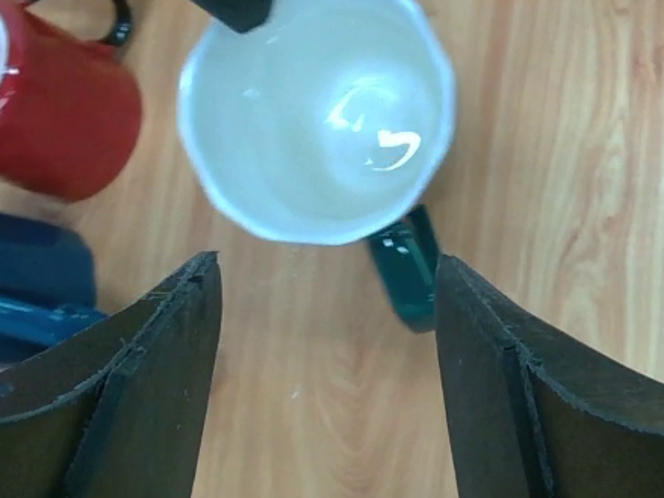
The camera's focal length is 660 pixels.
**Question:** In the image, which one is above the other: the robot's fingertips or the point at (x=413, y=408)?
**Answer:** In the image, the robot's fingertips are above the point at (x=413, y=408).

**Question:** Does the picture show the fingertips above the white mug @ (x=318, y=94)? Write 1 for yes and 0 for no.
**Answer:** 0.

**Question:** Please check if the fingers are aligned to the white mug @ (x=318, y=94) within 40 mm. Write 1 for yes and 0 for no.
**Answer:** 1

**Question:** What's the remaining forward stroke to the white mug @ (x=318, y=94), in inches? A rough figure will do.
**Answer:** To be level with the white mug @ (x=318, y=94), the gripper must still advance 3 in.

